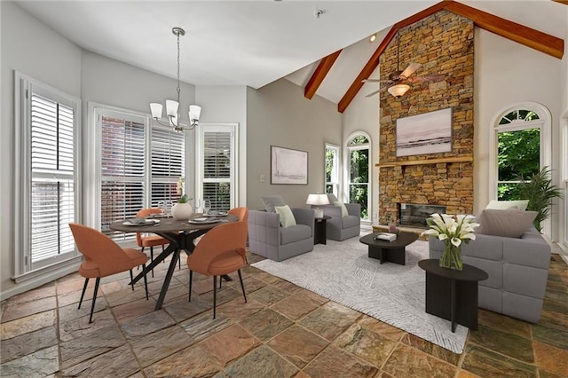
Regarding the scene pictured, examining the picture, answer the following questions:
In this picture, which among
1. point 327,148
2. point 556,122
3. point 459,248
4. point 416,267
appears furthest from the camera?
point 327,148

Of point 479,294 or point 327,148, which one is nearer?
point 479,294

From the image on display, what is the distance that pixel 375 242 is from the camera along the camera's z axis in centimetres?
330

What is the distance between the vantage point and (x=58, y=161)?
3.01m

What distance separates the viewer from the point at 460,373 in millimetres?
1455

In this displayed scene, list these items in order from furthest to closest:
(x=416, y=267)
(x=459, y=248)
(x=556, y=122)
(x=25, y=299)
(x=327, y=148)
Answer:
1. (x=327, y=148)
2. (x=556, y=122)
3. (x=416, y=267)
4. (x=25, y=299)
5. (x=459, y=248)

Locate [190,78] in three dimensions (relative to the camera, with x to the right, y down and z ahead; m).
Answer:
(-1.73, -2.04, 4.38)

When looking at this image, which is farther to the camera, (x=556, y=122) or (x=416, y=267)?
(x=556, y=122)

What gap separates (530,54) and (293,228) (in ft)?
17.0

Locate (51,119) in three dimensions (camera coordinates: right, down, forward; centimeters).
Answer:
(-287, -86, 292)

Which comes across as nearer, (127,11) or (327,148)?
(127,11)

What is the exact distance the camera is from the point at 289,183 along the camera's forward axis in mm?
5594

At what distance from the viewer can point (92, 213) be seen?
354 centimetres

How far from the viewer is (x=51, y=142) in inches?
115

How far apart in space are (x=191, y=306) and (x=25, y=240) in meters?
2.10

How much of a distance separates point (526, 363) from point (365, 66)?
21.3 ft

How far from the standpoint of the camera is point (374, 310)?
7.14ft

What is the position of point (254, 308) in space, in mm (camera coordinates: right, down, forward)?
(-280, 1126, 2236)

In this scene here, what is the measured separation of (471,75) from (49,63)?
6.90 metres

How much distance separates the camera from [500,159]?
15.1 feet

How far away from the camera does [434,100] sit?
5.16 meters

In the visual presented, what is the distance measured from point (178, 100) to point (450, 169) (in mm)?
5577

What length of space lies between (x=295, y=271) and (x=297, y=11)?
3107 mm
